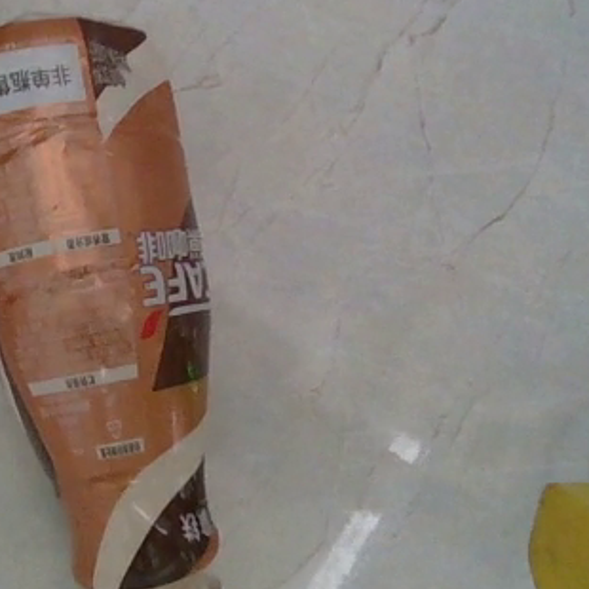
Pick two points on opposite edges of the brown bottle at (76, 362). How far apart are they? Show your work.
Real size ≈ 5.0 cm
Endpoints: (2, 377), (207, 337)
Size in the image = √((207 - 2)² + (377 - 337)²) = 209 px
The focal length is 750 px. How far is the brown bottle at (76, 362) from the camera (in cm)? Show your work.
Depth = focal length × real size / size in the image = 750 × 5.0 / 209 = 17.9 cm
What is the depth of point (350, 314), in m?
0.239
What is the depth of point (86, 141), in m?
0.171
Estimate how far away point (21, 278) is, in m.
0.169
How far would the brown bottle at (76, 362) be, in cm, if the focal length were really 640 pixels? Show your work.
Depth = focal length × real size / size in the image = 640 × 5.0 / 209 = 15.3 cm
